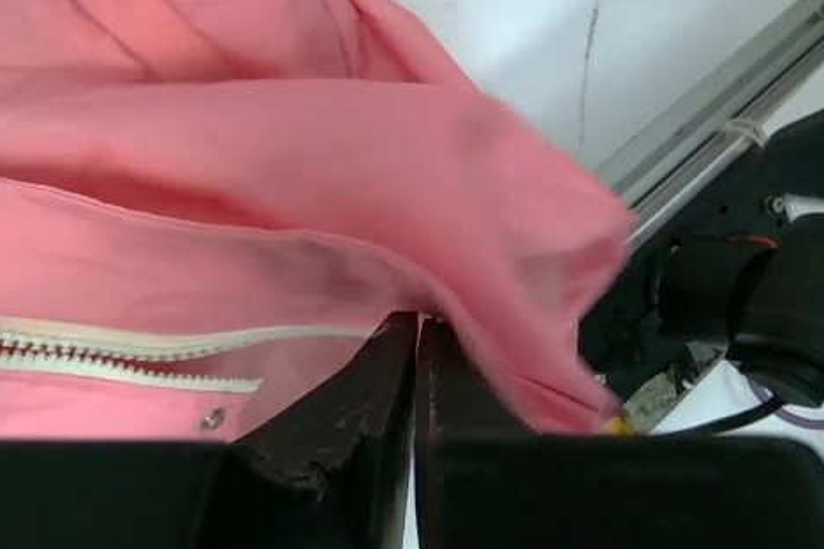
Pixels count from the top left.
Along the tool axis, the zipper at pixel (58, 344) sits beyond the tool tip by 3.2 cm.
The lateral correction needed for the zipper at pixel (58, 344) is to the left.
